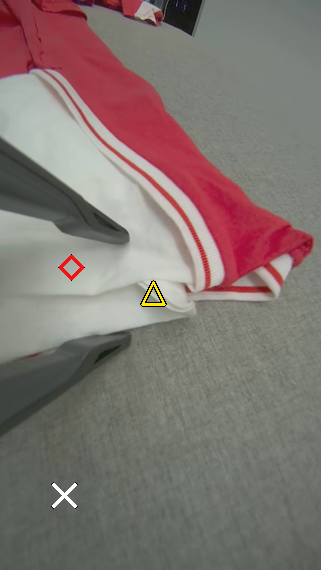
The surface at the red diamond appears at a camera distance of 9.2 cm.
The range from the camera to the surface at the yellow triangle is 9.2 cm.
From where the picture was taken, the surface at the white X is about 6.3 cm away.
